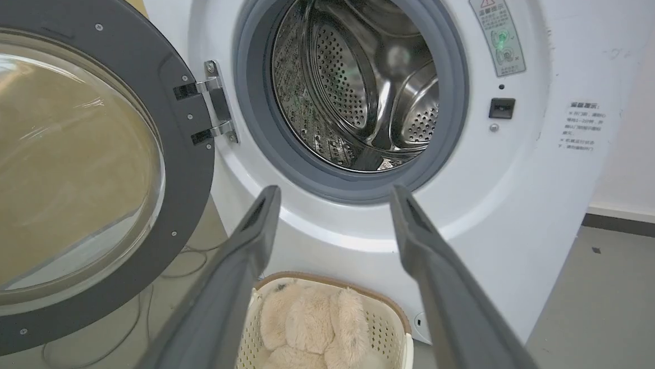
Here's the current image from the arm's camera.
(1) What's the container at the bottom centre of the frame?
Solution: cream plastic basket
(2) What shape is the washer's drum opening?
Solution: The drum opening is round.
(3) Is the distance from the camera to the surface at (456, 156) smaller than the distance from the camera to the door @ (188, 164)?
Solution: Yep.
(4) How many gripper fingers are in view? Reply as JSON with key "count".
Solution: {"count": 2}
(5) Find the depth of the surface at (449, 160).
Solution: Roughly 341 mm from the viewpoint.
